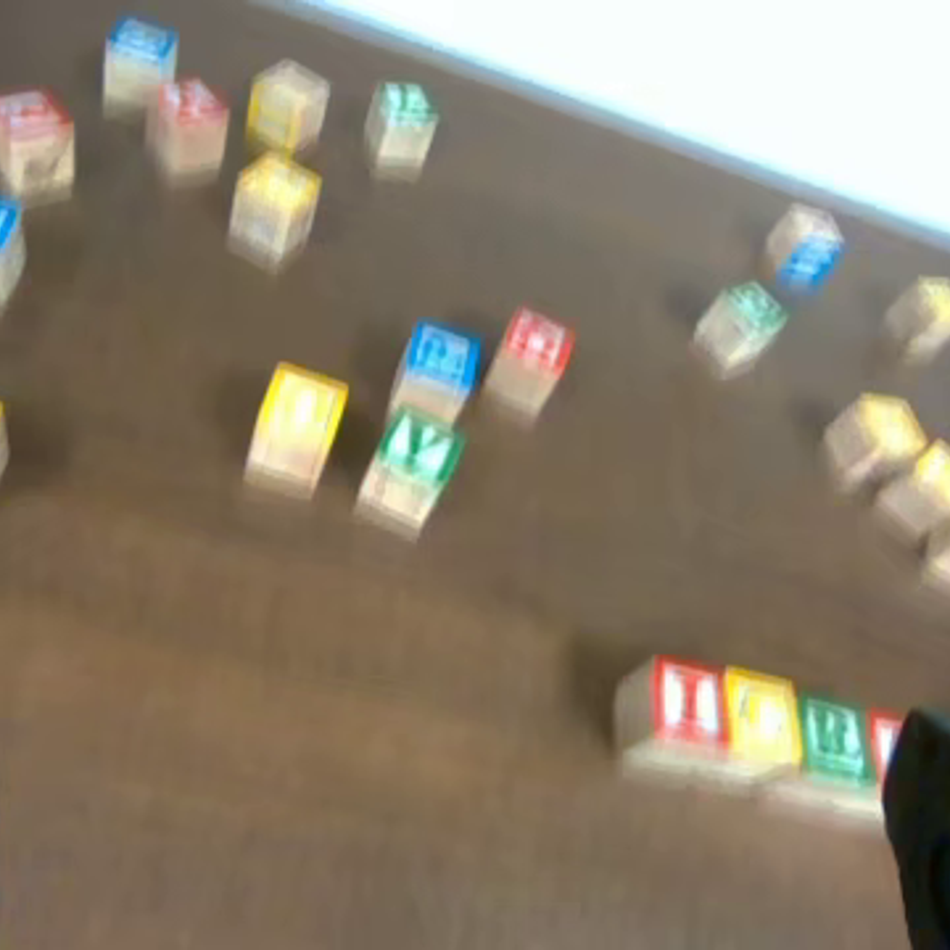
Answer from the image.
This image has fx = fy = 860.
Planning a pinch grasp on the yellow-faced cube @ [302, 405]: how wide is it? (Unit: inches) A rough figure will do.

1 inch

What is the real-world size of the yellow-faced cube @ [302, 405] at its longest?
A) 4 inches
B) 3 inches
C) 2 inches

C

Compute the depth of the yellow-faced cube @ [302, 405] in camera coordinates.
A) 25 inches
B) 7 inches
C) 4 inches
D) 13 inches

D

